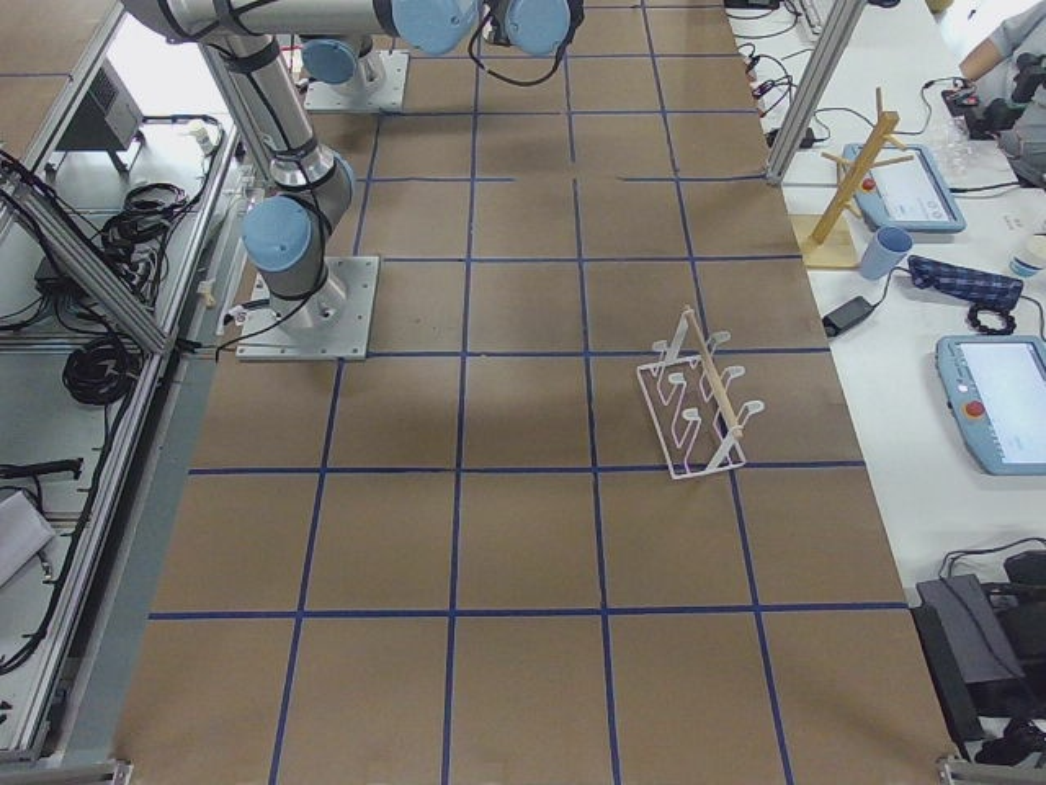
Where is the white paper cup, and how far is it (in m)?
(1032, 260), 1.307 m
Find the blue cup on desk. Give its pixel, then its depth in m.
(891, 242), 1.314 m
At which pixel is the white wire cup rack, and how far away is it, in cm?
(688, 393), 113.6 cm
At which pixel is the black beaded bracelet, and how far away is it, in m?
(1010, 324), 1.293 m
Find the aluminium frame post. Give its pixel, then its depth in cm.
(832, 43), 112.3 cm
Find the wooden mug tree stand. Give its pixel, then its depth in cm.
(834, 237), 140.2 cm
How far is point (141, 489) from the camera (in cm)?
189.1
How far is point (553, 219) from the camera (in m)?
1.355
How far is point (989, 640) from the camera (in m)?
0.904
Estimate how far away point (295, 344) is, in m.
1.182
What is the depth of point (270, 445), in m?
1.087
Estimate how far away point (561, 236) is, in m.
1.337
